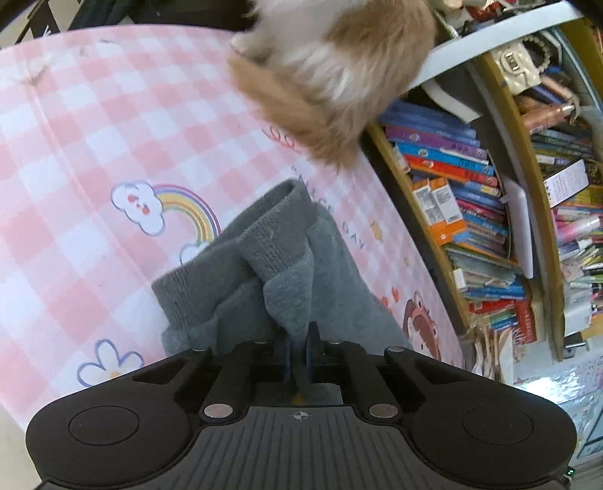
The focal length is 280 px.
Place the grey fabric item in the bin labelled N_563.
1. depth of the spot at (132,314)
Around 132 mm.
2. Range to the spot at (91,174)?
Around 130 mm.
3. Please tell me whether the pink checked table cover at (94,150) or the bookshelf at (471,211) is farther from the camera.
The bookshelf.
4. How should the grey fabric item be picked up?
Pinch a raised fold of the fabric gently and lift it slowly.
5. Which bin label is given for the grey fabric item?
N_563
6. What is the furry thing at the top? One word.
Cat
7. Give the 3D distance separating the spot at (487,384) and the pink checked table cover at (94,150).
Around 225 mm.
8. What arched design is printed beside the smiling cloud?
a pastel rainbow
